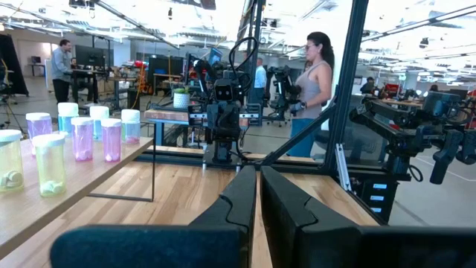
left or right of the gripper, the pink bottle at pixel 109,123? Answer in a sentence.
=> Horizontally, the pink bottle at pixel 109,123 is offset from the gripper to the left.
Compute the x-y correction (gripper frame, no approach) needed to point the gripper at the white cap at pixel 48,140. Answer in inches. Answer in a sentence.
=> Move the gripper 8.2 inches to the left and 1.3 inches down.
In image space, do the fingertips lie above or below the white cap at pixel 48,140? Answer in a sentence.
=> In the 2D image, the fingertips are below the white cap at pixel 48,140.
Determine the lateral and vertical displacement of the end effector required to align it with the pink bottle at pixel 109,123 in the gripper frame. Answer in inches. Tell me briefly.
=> You'd move 7.6 inches to the left and 1.7 inches down.
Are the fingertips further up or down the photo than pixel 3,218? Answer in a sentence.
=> The fingertips are further up in the photo.
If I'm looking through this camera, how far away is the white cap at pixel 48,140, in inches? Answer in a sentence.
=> Along the camera's viewing axis, the white cap at pixel 48,140 is 9.7 inches out.
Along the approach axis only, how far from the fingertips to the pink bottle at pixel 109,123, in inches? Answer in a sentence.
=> Along the gripper's pointing direction, the pink bottle at pixel 109,123 lies ahead of the fingertips by 8.9 inches.
